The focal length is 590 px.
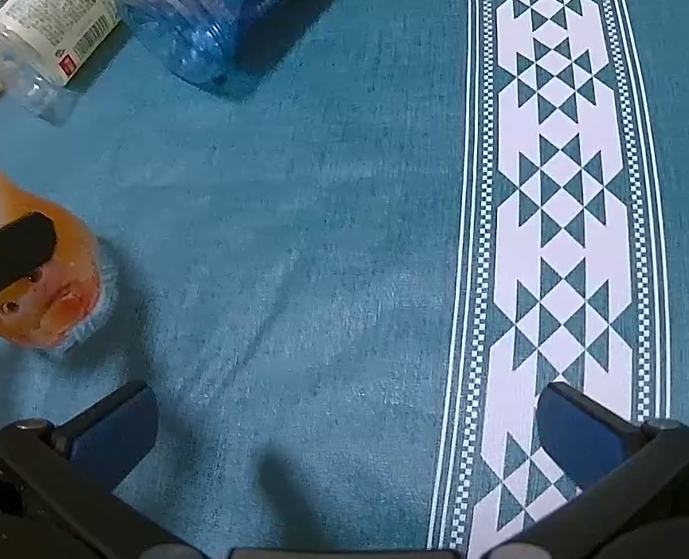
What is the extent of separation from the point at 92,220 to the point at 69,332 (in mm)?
58

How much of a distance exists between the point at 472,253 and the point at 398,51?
9.9cm

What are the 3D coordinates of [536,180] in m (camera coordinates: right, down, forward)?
(0.065, -0.033, 0.191)

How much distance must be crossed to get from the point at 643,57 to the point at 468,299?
0.12 m

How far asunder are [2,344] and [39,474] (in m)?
0.21

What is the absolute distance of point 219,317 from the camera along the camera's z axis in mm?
212

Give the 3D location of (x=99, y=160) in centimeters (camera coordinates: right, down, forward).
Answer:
(-11.8, -5.7, 26.6)

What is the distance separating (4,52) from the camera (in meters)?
0.25

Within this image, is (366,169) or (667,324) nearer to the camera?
(667,324)

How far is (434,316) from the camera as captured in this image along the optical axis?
0.19 metres

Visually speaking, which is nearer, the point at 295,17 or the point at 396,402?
the point at 396,402

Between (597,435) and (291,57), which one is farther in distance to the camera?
(291,57)

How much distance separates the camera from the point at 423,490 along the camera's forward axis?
0.545 ft

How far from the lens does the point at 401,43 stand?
0.772ft

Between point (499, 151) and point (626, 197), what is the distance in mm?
48

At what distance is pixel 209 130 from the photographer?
0.25 m

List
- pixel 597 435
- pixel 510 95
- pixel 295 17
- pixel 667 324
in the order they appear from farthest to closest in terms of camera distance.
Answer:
pixel 295 17, pixel 510 95, pixel 667 324, pixel 597 435

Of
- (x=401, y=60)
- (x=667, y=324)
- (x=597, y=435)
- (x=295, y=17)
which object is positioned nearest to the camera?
(x=597, y=435)

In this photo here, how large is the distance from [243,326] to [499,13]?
163 millimetres

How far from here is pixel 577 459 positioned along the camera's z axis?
0.11 metres

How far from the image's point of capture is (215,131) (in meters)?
0.25

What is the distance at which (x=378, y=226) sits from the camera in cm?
20.5

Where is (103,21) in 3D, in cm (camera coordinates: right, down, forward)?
(-13.2, -14.0, 28.3)
